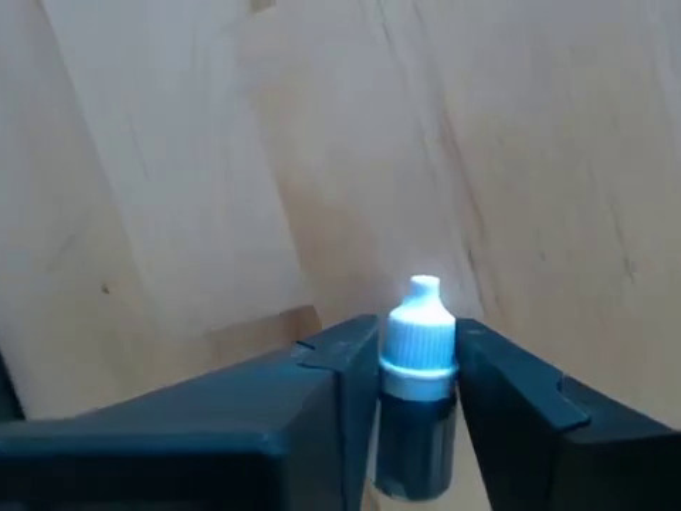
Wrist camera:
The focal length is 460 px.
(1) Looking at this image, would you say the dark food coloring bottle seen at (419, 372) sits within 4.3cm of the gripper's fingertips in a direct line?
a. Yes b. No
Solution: a
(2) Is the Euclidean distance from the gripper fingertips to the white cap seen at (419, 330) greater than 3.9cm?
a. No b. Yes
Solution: a
